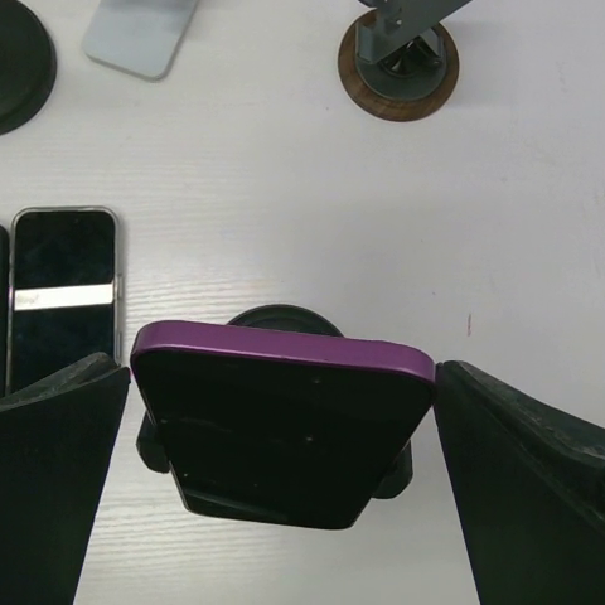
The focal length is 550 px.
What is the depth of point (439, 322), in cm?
39.8
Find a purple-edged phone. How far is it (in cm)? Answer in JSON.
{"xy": [288, 410], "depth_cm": 13.4}
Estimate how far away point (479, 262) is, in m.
0.41
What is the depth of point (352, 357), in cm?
11.7
